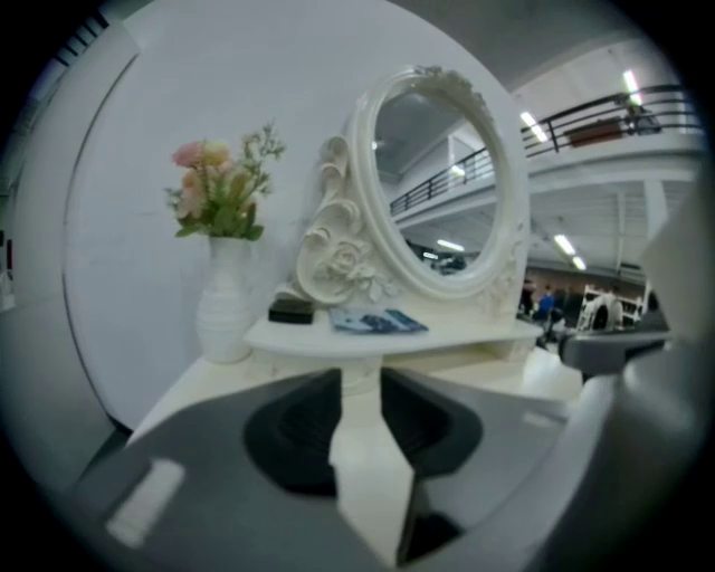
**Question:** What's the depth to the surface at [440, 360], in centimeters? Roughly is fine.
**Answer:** 34 cm.

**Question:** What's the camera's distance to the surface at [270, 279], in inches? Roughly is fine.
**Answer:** Somewhere near 12 in.

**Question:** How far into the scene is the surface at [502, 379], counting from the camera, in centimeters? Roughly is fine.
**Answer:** I'd say 26 cm.

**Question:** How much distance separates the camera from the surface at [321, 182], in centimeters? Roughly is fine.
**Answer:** Roughly 28 cm.

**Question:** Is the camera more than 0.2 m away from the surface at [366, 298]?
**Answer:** Yes.

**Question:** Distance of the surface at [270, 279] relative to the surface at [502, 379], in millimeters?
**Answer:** My estimate is 519 mm.

